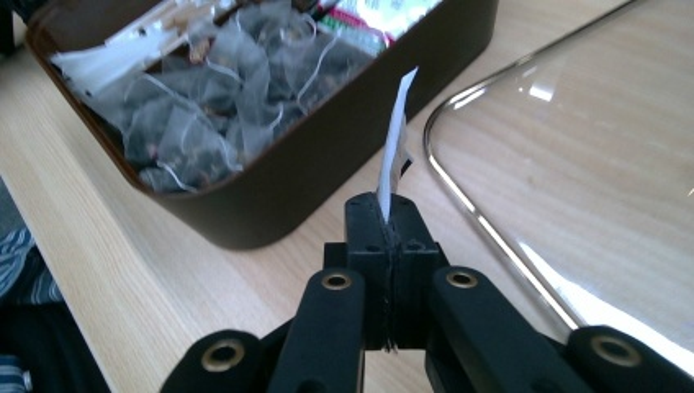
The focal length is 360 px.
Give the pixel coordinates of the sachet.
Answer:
(398, 130)

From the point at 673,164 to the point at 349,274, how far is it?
19.7 centimetres

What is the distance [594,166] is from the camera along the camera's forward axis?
0.607ft

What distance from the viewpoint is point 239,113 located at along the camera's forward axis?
187 millimetres

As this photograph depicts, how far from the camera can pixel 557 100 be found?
0.21 m

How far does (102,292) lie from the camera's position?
205 millimetres

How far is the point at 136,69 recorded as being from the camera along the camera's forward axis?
0.21m

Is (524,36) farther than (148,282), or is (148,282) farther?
(524,36)

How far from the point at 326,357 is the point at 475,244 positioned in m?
0.14

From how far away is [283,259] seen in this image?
19.3cm

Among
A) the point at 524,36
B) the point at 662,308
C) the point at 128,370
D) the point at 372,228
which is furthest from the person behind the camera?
the point at 524,36

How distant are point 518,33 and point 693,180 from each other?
136mm

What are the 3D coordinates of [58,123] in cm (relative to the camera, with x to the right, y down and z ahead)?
(-24.0, -6.1, 29.4)

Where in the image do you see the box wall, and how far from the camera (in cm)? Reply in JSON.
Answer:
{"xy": [328, 161], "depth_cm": 18.1}

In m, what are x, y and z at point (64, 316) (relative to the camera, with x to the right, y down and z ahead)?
(-0.179, 0.077, 0.224)

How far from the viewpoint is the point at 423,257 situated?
0.258 feet

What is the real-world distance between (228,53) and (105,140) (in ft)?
0.26

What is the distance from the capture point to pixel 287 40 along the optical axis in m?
0.20

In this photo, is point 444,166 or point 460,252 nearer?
point 460,252
